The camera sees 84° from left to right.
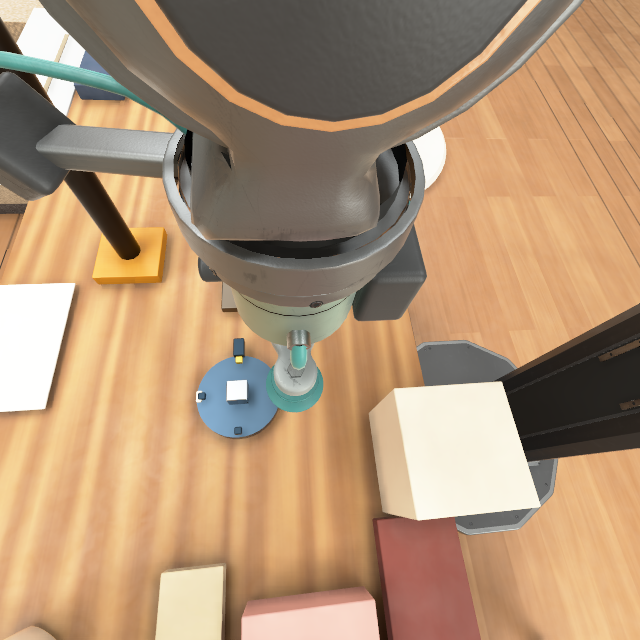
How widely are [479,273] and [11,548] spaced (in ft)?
5.555

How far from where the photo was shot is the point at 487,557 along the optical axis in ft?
3.712

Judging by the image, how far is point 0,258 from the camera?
1.455 meters

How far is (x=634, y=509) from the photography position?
123.0 cm

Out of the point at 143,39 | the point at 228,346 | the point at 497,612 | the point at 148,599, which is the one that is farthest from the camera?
the point at 497,612

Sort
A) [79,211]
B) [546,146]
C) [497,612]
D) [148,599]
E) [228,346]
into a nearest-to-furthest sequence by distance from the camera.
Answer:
[148,599]
[228,346]
[79,211]
[497,612]
[546,146]

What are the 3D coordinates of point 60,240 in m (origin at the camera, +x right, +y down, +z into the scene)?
(-0.445, -0.136, 0.607)

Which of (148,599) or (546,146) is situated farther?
(546,146)

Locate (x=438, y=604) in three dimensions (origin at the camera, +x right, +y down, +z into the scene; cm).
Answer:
(13.6, 32.6, 40.5)

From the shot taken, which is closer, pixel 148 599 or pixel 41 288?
pixel 148 599

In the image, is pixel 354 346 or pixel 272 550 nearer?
pixel 272 550

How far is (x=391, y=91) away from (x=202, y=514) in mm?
515

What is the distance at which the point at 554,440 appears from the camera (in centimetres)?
79.4

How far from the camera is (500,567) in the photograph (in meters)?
1.122

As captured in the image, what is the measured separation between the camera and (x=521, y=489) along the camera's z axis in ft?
1.182

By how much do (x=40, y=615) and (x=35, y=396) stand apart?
254 millimetres

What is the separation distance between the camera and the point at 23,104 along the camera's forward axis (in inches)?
3.79

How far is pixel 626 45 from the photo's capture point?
2642mm

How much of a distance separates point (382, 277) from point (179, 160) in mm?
72

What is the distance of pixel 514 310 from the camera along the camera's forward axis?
154.6cm

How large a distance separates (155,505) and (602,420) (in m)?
0.777

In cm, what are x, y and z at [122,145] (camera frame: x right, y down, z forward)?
(-5.4, -4.8, 9.7)

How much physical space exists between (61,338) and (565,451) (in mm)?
995
